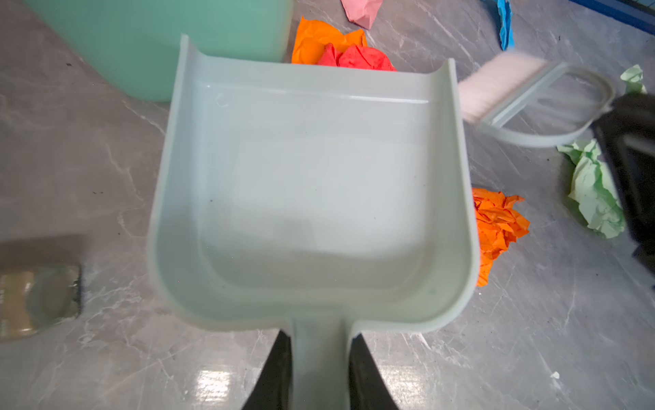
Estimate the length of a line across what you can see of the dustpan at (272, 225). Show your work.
Actual size: about 12.0 cm
Edge pixels: (151, 215), (478, 243)
Apparent size = sqrt((478 - 151)^2 + (243 - 215)^2) = 328 px
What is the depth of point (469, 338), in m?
0.255
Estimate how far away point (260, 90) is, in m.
0.120
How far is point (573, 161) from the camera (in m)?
0.340
